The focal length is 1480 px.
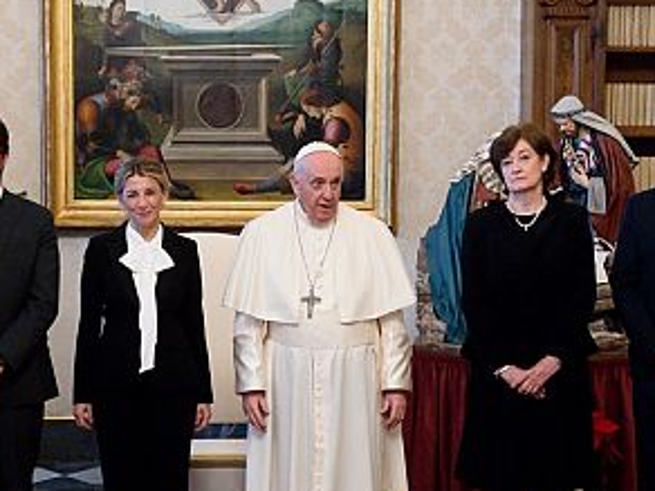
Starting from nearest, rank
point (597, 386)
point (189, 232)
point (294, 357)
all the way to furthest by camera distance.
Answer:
point (294, 357) < point (597, 386) < point (189, 232)

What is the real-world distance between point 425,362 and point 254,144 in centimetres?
204

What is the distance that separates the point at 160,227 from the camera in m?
5.05

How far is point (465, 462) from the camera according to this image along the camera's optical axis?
5.01 metres

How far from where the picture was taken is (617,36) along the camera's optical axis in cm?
820

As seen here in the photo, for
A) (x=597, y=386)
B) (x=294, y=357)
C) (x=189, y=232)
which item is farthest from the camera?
(x=189, y=232)

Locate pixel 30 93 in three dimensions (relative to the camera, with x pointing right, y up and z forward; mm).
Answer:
(-1702, 872, 8509)

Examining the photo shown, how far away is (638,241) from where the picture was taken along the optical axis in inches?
203

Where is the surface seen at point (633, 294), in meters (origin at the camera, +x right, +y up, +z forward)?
(1.06, -0.17, 5.17)

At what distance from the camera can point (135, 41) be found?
8.51 metres

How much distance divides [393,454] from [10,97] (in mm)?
4306

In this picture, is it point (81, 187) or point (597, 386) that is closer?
point (597, 386)

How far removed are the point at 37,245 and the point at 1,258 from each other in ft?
0.45

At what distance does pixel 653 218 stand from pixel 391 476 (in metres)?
1.26

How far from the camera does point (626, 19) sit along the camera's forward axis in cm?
820

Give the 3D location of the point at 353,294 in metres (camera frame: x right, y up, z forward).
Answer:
(0.09, -0.16, 4.95)

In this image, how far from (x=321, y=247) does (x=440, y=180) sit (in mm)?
3718

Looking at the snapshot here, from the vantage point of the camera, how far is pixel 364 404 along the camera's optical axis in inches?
194

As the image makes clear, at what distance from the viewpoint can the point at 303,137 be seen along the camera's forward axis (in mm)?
8571

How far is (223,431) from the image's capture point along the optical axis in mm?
6605

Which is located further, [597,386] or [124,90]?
[124,90]

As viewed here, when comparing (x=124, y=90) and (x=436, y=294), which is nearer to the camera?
(x=436, y=294)
